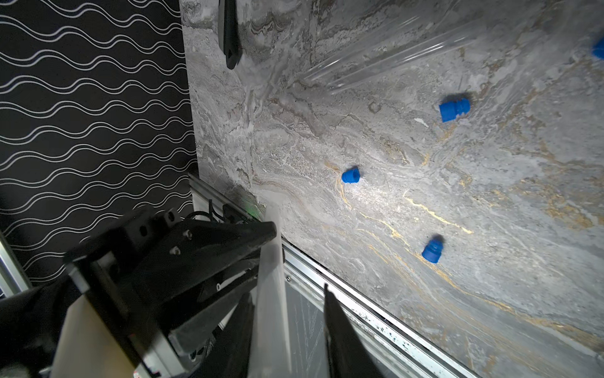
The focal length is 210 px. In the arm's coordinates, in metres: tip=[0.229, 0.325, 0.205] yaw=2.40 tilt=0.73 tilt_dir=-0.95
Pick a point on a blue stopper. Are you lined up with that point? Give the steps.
Blue stopper: at (454, 108)
Spot straight below the gripper: (411, 189)
Gap right in the picture ≈ 0.025 m
Gap up in the picture ≈ 0.081 m
Picture right, in the arm's axes = (cos(yaw), sin(yaw)) = (cos(2.40), sin(2.40)) = (-0.737, 0.675)
Picture up, in the arm's axes = (-sin(yaw), cos(yaw)) = (-0.675, -0.737)
Move = gap right * picture right + gap up * picture up = 0.025 * (-0.737, 0.675) + 0.081 * (-0.675, -0.737) = (-0.073, -0.043) m
New position = tip + move = (0.229, 0.325) + (-0.073, -0.043) = (0.156, 0.282) m
Length of the move = sqrt((-0.073)^2 + (-0.043)^2) = 0.085 m
Lined up (within 0.02 m)? 0.085 >= 0.02, so no
